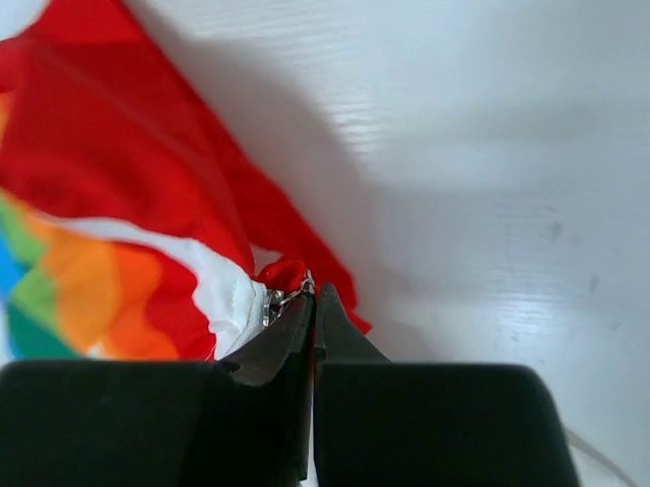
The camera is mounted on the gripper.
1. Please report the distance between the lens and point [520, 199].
20.8 cm
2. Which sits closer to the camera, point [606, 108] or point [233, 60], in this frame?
Point [606, 108]
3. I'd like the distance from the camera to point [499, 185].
20.8 cm
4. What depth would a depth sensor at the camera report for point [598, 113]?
18.7 cm
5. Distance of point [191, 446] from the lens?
3.1 cm
